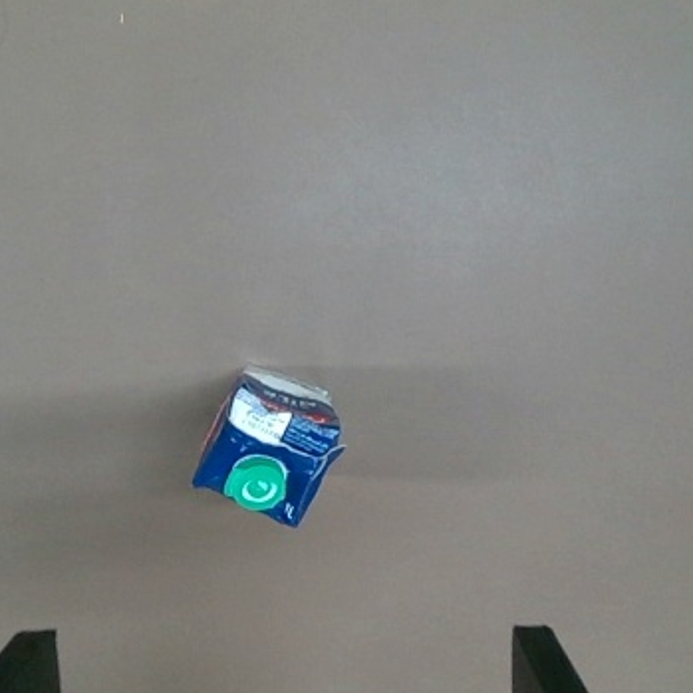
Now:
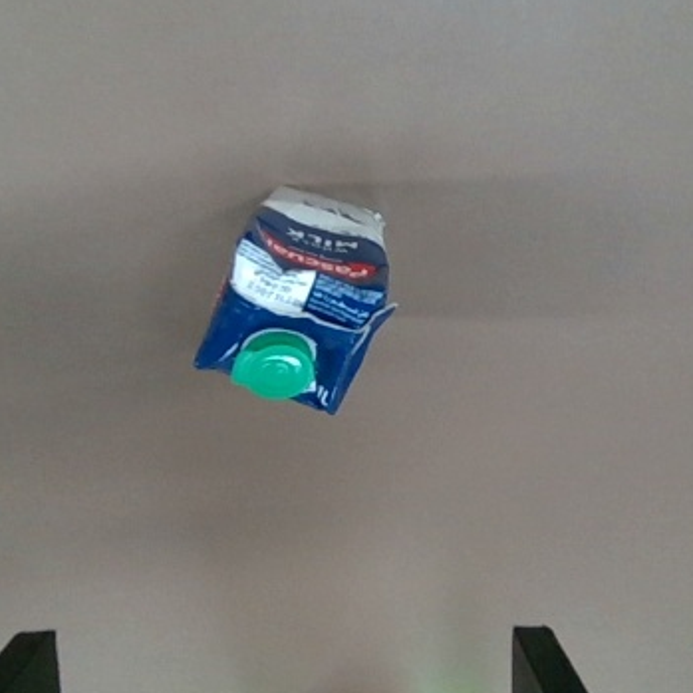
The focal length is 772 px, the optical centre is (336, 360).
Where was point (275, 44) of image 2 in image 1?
[253, 260]
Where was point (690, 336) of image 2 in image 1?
[569, 498]
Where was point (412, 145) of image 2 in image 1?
[353, 339]
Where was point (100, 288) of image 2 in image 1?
[89, 442]
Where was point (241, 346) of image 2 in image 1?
[232, 466]
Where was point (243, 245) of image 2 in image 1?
[239, 392]
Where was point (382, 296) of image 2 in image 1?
[337, 435]
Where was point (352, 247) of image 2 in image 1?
[312, 405]
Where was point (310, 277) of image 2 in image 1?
[287, 416]
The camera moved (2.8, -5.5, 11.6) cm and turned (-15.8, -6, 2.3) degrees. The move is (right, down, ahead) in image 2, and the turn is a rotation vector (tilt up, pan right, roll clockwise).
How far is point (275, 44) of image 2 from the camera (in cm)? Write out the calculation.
In image 1: (253, 260)
Lens distortion: small
With the camera's turn undone = (253, 260) rotated by (15.8, 6, -2.3) degrees = (323, 33)
Parallax in x = 323 - 275 = 48 px
Pixels from centre = 323 - 336 = -13 px
Depth = (focal length · move right - pixels from centre · move ahead) / parallax = (772 · 2.8 - (-13) · 11.6) / 48 = (2161.6 - (-150.8)) / 48 = 2312.4 / 48 = 48.2 cm
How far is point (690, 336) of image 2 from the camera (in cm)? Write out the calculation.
In image 1: (569, 498)
Lens distortion: small
With the camera's turn undone = (569, 498) rotated by (15.8, 6, -2.3) degrees = (659, 273)
Parallax in y = 273 - 336 = -63 px
Pixels from centre = 273 - 360 = -87 px
Depth = (focal length · move down - pixels from centre · move ahead) / parallax = (772 · (-5.5) - (-87) · 11.6) / (-63) = (-4246 - (-1009.2)) / (-63) = -3236.8 / (-63) = 51.4 cm
